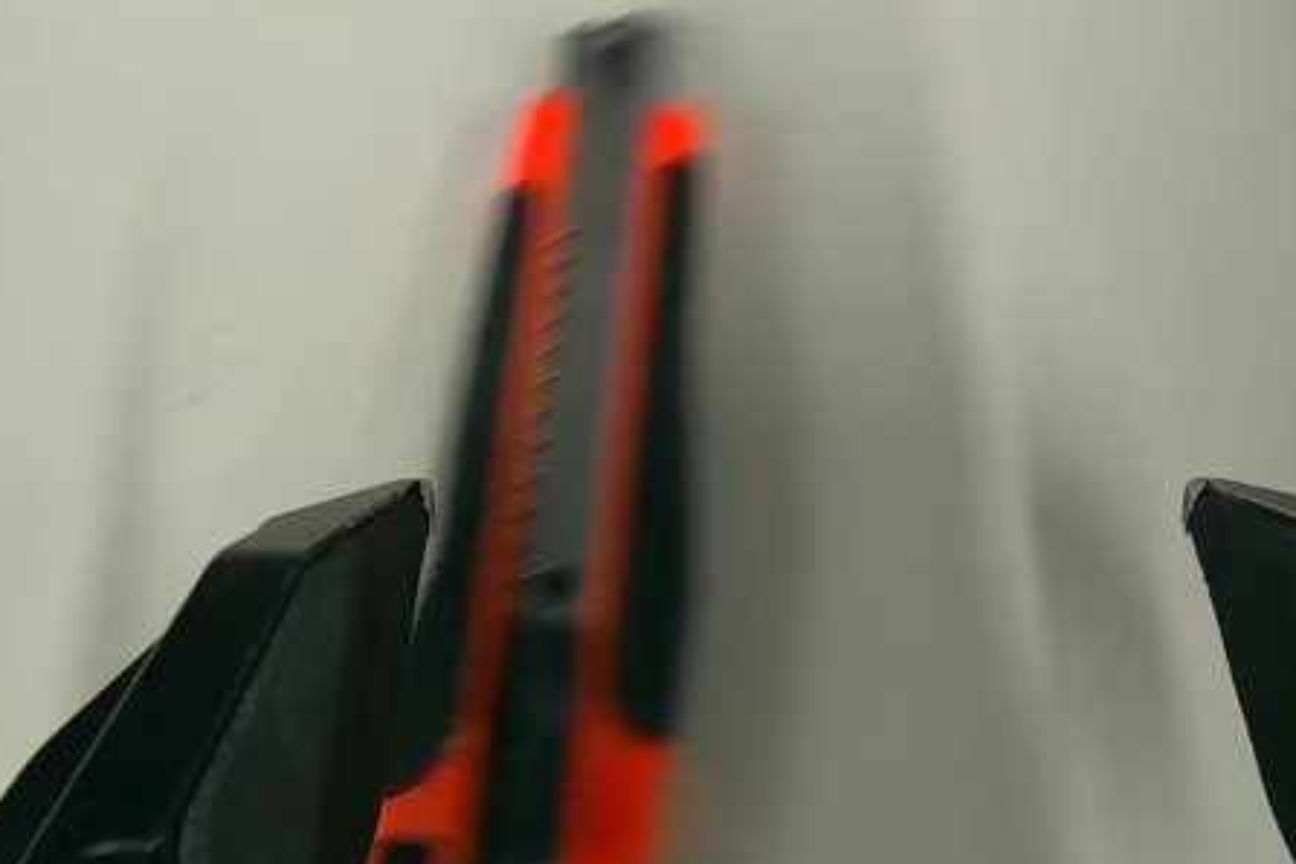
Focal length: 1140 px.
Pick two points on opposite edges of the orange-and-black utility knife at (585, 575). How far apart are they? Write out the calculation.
Physical size ≈ 3.2 cm
Endpoints: (443, 545), (684, 596)
Size in the image = √((684 − 443)² + (596 − 545)²) = 246 px
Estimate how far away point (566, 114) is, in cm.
17.1
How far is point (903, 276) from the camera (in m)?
0.168
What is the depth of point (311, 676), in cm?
7.4
